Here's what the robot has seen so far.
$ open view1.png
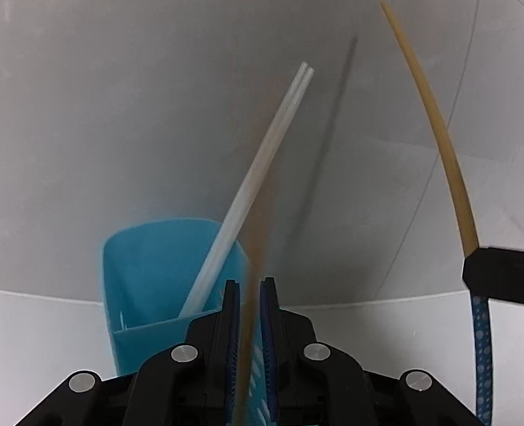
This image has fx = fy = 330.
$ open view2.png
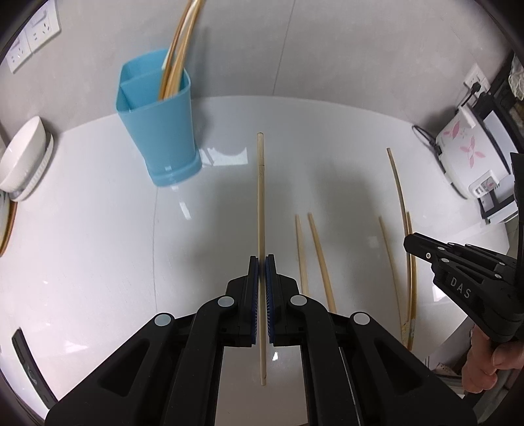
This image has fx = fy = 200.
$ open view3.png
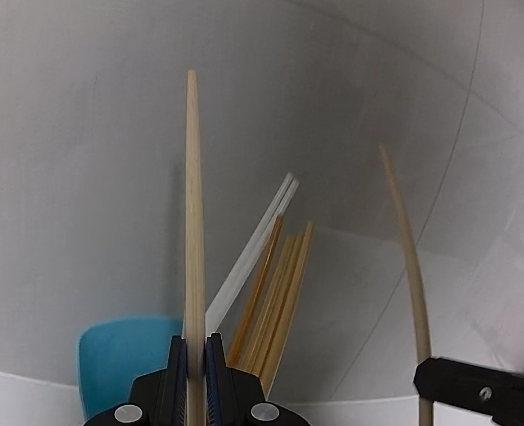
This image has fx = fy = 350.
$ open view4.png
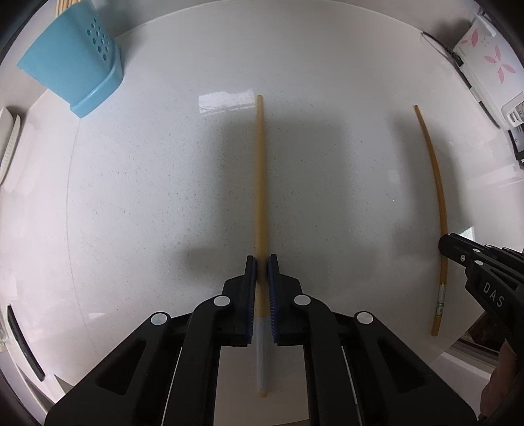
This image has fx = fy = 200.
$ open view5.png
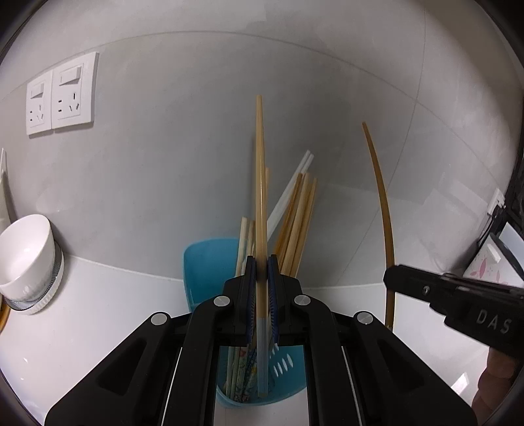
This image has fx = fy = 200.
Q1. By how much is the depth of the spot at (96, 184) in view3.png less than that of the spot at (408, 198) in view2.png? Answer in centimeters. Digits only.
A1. 11.2

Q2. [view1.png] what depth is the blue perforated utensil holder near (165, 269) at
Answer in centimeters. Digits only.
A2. 20.1

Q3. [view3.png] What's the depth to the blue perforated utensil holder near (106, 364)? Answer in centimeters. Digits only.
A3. 17.7

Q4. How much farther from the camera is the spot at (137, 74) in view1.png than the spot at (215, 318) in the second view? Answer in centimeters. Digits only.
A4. 10.8

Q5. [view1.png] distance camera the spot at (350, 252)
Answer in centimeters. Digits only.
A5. 28.1

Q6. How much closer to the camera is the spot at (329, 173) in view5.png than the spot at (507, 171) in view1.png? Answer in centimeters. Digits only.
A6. 4.7

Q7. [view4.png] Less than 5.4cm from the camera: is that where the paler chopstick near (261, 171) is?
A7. no

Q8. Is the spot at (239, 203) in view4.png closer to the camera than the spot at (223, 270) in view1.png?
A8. yes

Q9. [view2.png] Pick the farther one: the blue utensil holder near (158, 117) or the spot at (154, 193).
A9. spot at (154, 193)

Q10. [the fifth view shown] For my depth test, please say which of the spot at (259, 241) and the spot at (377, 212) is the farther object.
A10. spot at (377, 212)

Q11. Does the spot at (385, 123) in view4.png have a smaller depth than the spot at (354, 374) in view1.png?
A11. no

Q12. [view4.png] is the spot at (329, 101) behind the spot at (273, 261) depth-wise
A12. yes

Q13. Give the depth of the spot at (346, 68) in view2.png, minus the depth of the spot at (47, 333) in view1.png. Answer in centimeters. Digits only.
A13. 4.7

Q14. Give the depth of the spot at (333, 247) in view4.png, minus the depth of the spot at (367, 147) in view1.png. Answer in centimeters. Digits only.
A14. -9.7

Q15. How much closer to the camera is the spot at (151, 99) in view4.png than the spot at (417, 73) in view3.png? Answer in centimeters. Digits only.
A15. 6.8

